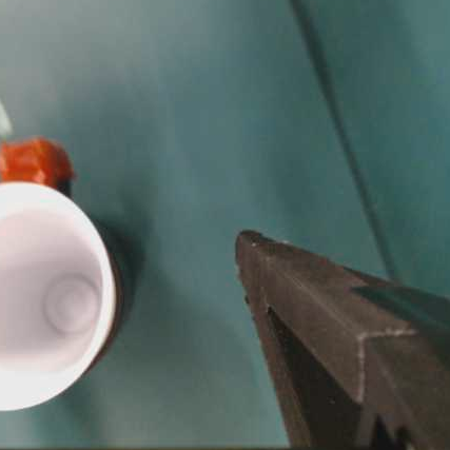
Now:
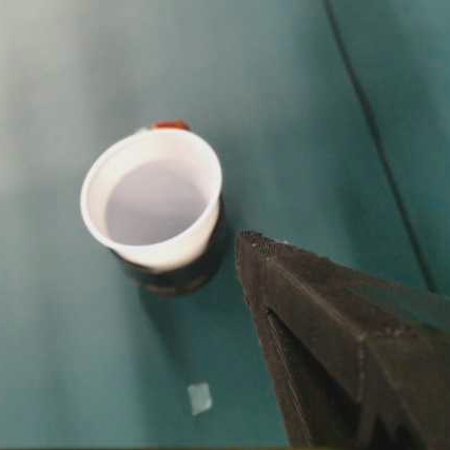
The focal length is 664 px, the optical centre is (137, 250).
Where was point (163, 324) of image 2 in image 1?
hidden
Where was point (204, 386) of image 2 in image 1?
out of view
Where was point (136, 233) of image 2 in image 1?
[5, 304]
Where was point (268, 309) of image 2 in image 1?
on the gripper
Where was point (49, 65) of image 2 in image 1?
out of view
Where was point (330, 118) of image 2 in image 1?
[262, 57]
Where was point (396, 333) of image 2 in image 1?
on the gripper
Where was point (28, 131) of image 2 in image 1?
out of view
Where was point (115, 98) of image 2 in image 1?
out of view
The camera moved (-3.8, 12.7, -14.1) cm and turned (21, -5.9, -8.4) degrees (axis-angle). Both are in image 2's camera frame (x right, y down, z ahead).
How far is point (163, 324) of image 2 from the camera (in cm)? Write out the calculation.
Match in image 1: hidden, so can't triangulate
Depth ≈ 42.5 cm
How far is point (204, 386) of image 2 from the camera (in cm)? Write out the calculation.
Match in image 1: out of view, so can't triangulate
Depth ≈ 40.6 cm
